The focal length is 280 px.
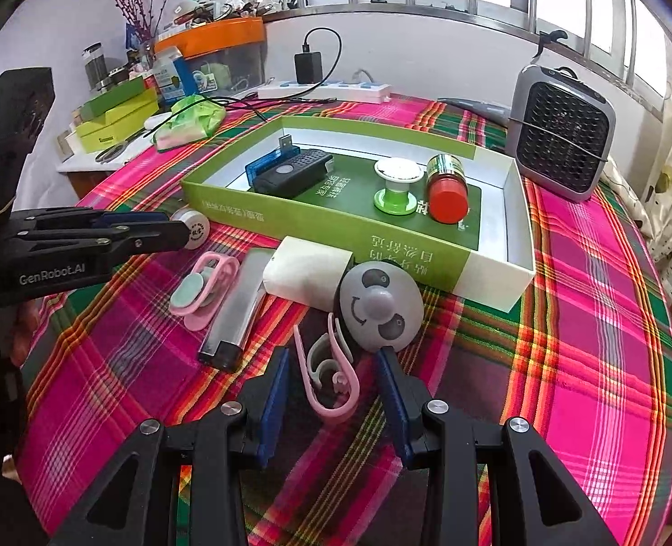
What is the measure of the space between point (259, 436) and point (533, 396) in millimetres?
127

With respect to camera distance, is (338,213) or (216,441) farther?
(338,213)

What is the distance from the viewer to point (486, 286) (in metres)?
0.131

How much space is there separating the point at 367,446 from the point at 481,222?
0.557 ft

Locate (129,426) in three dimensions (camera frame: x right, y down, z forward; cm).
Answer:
(-10.7, 7.9, 9.8)

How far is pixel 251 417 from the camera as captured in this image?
0.235ft

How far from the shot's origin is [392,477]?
0.291ft

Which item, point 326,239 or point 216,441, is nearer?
point 216,441

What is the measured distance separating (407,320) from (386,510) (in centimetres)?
8.4

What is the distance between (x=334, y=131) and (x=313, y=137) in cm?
2.6

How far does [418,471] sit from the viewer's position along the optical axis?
90mm

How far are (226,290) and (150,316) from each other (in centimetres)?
5.7

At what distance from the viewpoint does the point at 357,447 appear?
0.324 ft

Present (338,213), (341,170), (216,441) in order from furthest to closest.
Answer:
(341,170) → (338,213) → (216,441)

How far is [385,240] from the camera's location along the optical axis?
0.458ft

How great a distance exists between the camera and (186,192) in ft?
0.608

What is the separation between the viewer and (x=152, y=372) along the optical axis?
120 mm

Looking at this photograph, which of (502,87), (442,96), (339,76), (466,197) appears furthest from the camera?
(339,76)

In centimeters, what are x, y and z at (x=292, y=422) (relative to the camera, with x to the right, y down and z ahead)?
(-1.9, 6.4, 10.7)

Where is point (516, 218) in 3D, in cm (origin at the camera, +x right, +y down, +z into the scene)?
(12.6, -3.9, 16.3)

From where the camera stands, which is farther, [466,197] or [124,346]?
[466,197]

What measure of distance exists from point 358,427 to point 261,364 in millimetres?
54

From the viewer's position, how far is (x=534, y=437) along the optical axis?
55 millimetres
